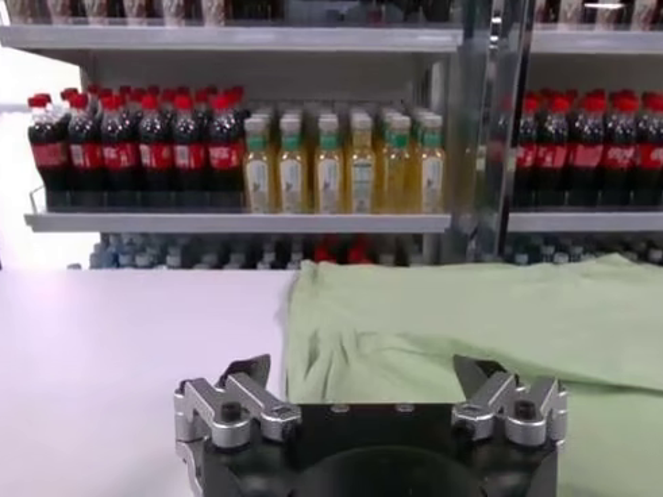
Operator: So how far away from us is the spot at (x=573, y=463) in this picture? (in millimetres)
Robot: Depth: 234 millimetres.
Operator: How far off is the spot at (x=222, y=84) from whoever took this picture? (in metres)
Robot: It's roughly 1.170 metres from the lens.
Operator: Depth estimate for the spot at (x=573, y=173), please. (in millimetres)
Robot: Depth: 938 millimetres.
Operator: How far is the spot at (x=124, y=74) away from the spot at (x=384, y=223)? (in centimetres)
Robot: That's roughly 80.1 centimetres.
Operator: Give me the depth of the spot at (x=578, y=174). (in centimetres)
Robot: Depth: 93.6 centimetres.
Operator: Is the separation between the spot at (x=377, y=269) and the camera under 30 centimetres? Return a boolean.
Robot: False
